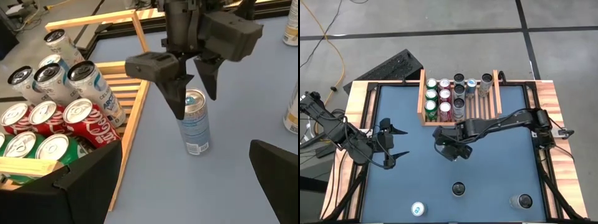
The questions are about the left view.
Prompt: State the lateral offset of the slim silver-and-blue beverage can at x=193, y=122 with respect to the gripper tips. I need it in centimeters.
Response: right: 2.9

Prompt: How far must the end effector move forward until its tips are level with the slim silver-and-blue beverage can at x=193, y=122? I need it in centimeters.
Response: 18.3

